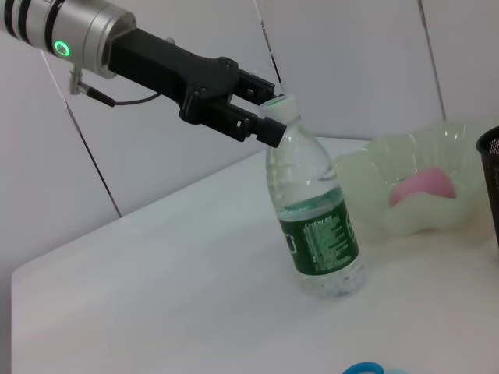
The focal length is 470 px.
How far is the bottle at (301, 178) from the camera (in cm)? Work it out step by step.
Real size ≈ 17.8 cm
Edges: (276, 98), (338, 297)
Size in the image = √((338 - 276)² + (297 - 98)²) = 208 px
Distance from the camera = focal length × real size / size in the image = 470 × 17.8 / 208 = 40.2 cm
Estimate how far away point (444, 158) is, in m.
0.564
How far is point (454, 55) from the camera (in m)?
0.588
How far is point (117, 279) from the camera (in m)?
0.612
